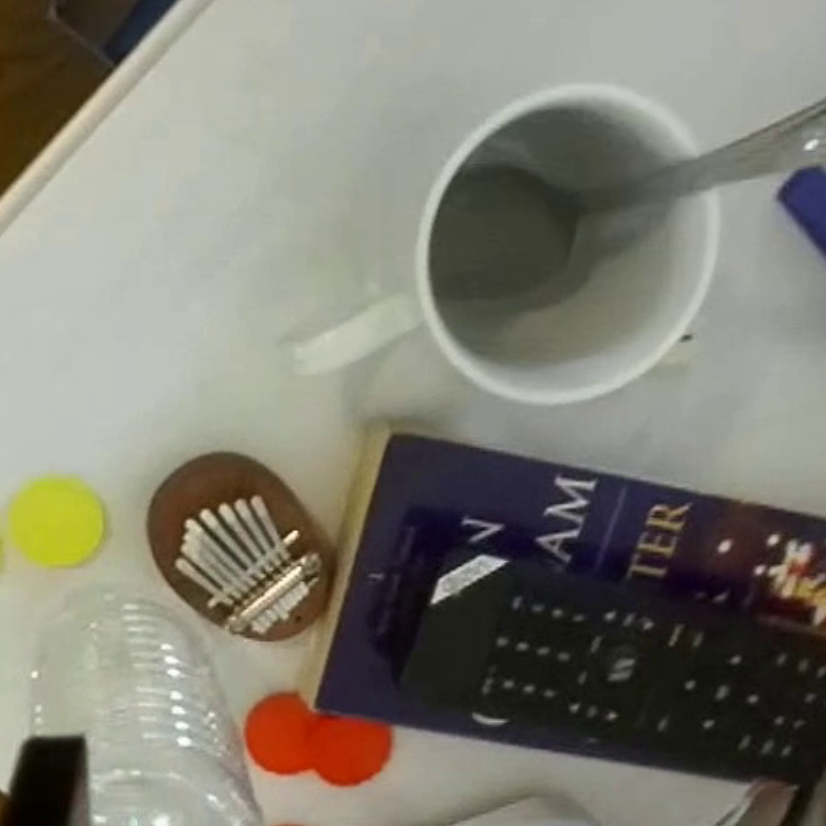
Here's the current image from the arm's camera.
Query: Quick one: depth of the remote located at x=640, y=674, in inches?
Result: About 18.2 in.
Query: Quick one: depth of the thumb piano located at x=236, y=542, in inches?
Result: About 18.2 in.
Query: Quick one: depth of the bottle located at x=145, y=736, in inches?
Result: About 14.7 in.
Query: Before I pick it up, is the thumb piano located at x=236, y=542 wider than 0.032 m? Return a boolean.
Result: True
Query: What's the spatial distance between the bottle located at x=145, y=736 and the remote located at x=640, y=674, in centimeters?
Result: About 18.5 cm.
